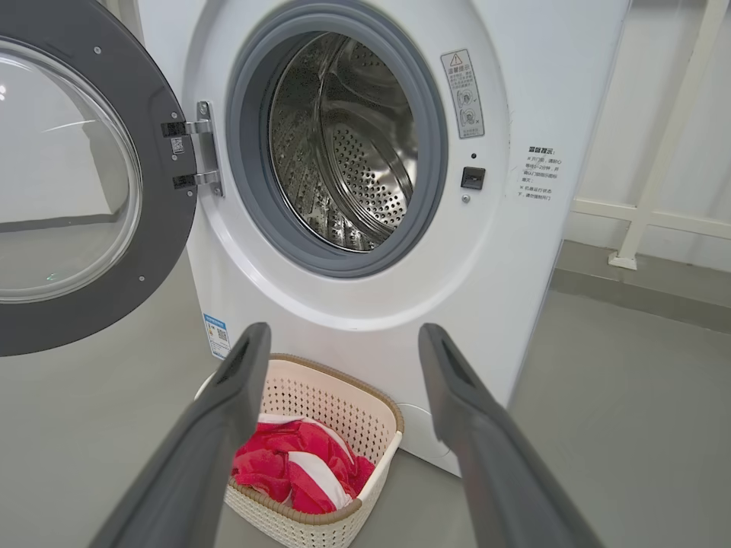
the spot at pixel 180,170 depth estimate - 19.6 in
range to the spot at pixel 642,144 - 38.7 in
depth at the spot at pixel 263,26 - 16.2 in
the spot at pixel 637,497 vs the spot at pixel 44,177 depth delta - 6.6 in
viewer distance to the spot at pixel 670,288 - 39.3 in
depth to the spot at pixel 236,21 - 16.7 in
